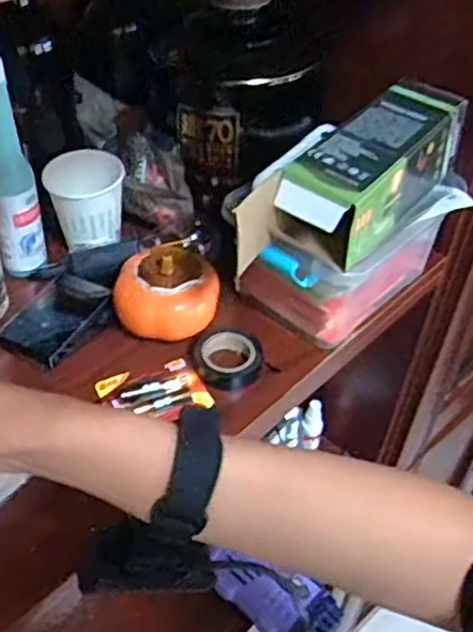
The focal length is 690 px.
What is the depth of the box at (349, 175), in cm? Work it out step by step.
Edges: (290, 239), (464, 97)
Real size ~ 18.0 cm
Apparent size = sqrt((464 - 290)**2 + (239 - 97)**2) = 225 px
Depth = focal length * real size / apparent size = 690 * 18.0 / 225 = 55.2 cm
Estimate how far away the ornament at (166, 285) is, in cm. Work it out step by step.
Edges: (112, 292), (220, 292)
Real size ~ 9.5 cm
Apparent size = 220 - 112 = 108 px
Depth = focal length * real size / apparent size = 690 * 9.5 / 108 = 60.7 cm
